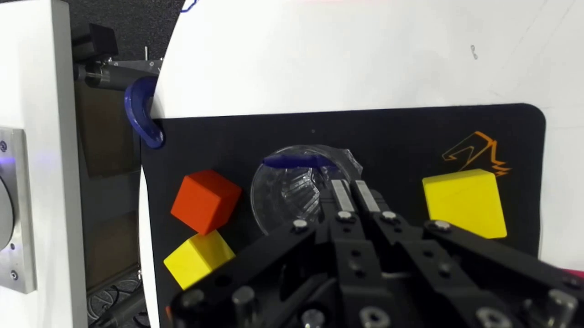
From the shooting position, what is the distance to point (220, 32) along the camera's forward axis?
35.3 centimetres

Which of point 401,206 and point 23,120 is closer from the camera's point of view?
point 401,206

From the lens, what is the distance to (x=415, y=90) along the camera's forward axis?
0.29 m

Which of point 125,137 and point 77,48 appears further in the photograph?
point 125,137

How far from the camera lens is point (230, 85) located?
0.36 m

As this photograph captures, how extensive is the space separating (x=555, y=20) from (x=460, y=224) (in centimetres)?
18.2

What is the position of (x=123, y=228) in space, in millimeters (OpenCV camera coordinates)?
(-405, 160, 773)

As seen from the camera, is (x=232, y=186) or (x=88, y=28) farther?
(x=88, y=28)

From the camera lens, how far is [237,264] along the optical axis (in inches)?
3.80

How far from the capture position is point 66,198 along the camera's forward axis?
1.467 ft

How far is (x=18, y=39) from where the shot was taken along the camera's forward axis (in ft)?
1.43

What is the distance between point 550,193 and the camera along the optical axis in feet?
0.88

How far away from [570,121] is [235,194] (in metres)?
0.32

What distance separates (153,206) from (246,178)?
0.15 meters

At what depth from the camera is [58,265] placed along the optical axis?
466 millimetres

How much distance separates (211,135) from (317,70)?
0.485 ft

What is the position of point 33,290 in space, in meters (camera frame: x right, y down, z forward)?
(-0.399, 0.200, 0.491)

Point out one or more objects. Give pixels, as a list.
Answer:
- blue pen (296, 161)
